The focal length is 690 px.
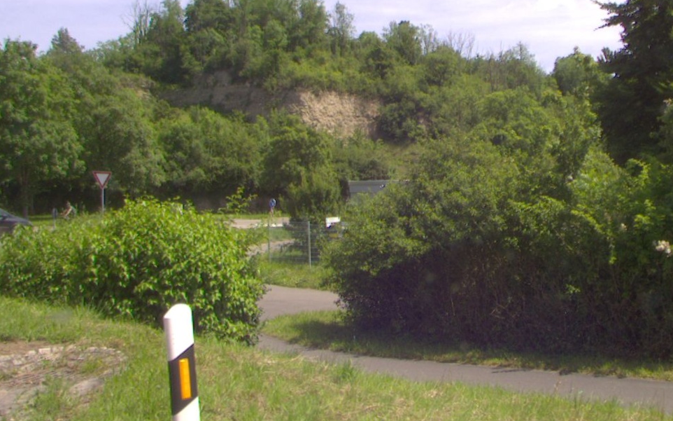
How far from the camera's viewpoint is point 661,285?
36.2 ft

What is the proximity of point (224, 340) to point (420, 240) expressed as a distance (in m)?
5.93

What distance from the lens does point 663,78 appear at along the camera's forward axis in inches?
772

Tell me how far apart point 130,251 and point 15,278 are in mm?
4888

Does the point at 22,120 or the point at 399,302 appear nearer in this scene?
the point at 399,302

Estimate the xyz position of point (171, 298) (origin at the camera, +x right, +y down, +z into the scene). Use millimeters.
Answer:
(-2049, 1065, 8933)

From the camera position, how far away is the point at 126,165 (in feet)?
189

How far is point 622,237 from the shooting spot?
1122 centimetres

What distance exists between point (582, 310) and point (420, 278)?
151 inches

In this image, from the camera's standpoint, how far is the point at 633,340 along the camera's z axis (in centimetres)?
1168

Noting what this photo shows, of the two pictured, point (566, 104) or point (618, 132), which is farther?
point (618, 132)

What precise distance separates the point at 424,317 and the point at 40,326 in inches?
360

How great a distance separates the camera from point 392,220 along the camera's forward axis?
16056mm

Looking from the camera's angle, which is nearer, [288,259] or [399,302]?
[399,302]

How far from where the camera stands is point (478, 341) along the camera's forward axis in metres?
13.6

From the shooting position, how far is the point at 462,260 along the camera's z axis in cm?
1407

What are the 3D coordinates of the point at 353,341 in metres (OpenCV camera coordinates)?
(0.40, 2.74, 14.99)

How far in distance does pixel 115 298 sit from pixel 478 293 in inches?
290

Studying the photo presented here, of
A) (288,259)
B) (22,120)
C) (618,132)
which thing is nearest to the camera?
(618,132)

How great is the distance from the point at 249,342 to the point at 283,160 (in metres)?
57.9

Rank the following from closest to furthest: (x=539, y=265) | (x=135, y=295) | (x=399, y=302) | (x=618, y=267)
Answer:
(x=135, y=295) < (x=618, y=267) < (x=539, y=265) < (x=399, y=302)

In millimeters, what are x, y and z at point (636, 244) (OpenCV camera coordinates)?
(5070, 555, 11114)

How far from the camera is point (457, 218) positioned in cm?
1437
